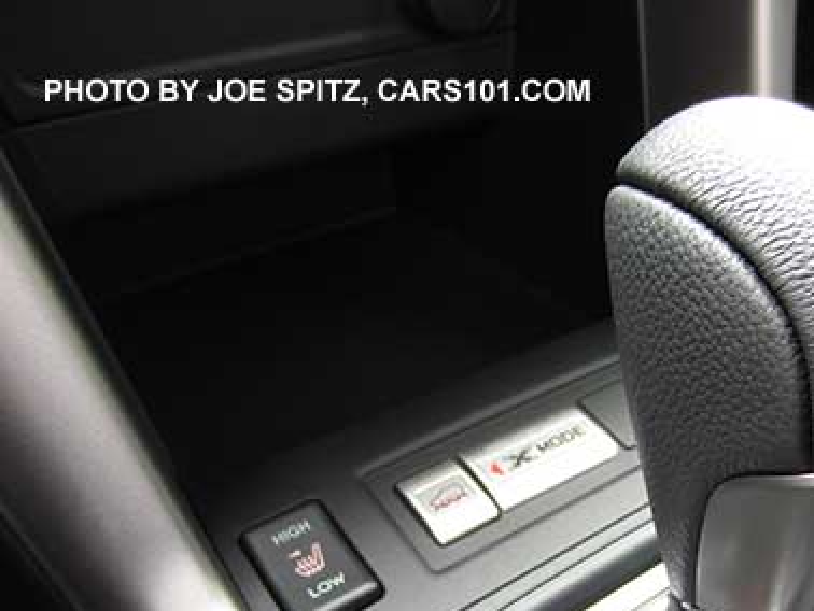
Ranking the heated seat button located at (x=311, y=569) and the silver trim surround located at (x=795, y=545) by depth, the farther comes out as the heated seat button.
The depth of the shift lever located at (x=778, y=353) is 228 mm.
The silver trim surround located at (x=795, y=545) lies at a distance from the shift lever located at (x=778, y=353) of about 45 mm.
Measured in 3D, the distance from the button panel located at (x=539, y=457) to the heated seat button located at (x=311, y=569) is 73 mm.
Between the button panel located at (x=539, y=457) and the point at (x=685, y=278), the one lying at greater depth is the button panel located at (x=539, y=457).
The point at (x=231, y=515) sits 367 mm from the camera.
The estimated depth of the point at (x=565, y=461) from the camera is 391 mm.
